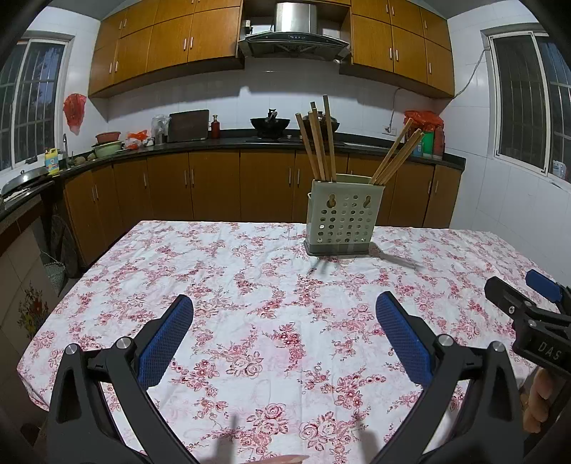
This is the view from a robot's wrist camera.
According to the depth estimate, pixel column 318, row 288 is 33 cm from the camera.
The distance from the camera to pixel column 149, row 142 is 178 cm.
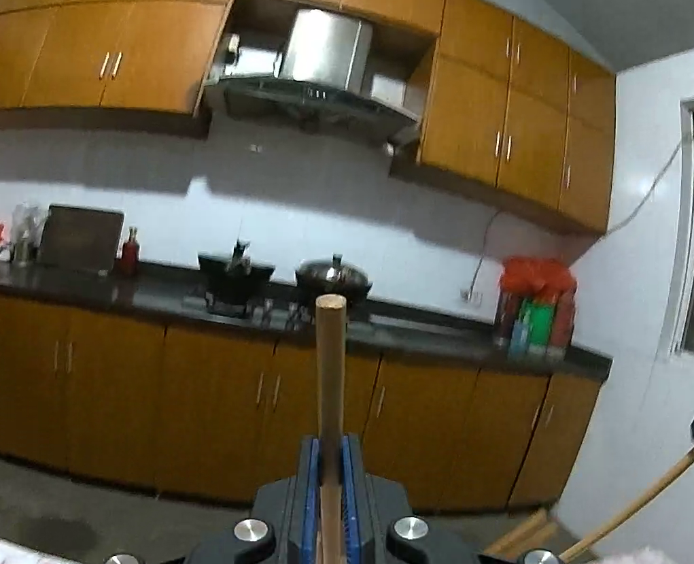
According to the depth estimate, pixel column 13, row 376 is 120 cm from the camera.
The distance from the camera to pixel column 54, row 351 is 124 cm.
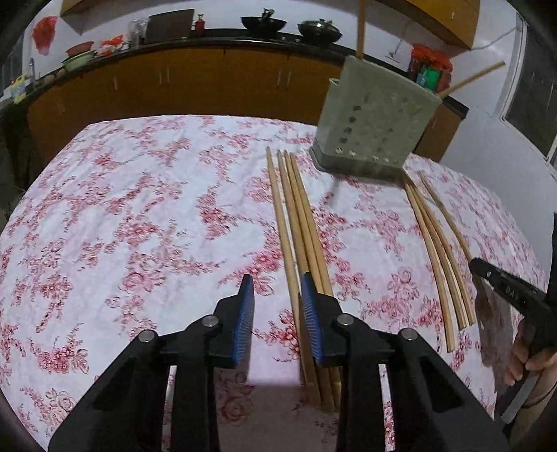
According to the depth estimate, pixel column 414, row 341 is 6 cm from the camera.
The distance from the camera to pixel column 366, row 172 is 27 cm.
